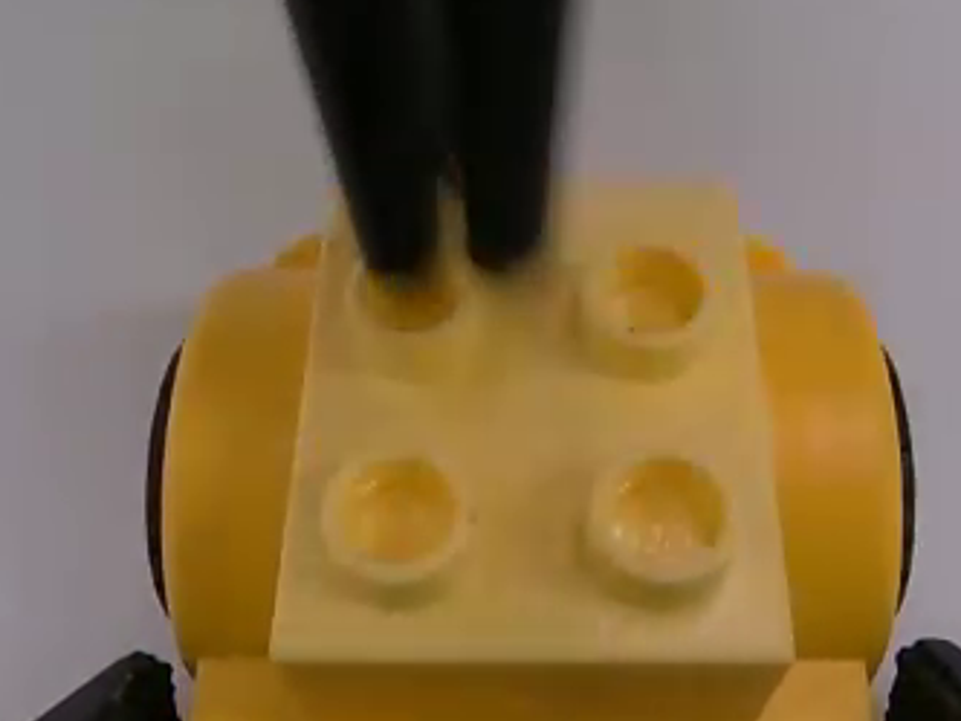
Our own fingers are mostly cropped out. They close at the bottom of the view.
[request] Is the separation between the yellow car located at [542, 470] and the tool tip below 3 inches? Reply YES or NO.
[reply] YES.
